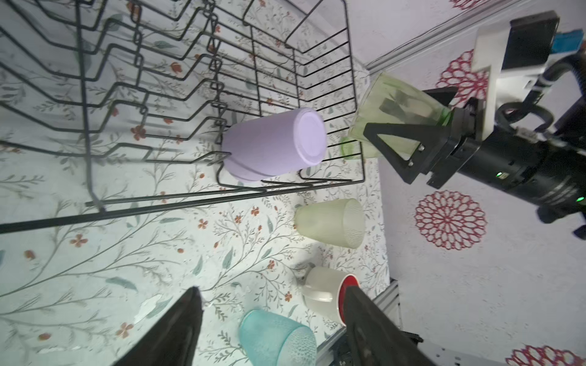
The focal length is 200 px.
By the rule that equal-sized things look smaller with distance, which of two equal-sized objects at these positions would seem largest, the cream mug or the lilac tumbler at pixel (277, 144)? the lilac tumbler
Would the lilac tumbler at pixel (277, 144) take up less of the picture if it were relocated to the frosted pale-green tumbler at pixel (330, 221)'s position? yes
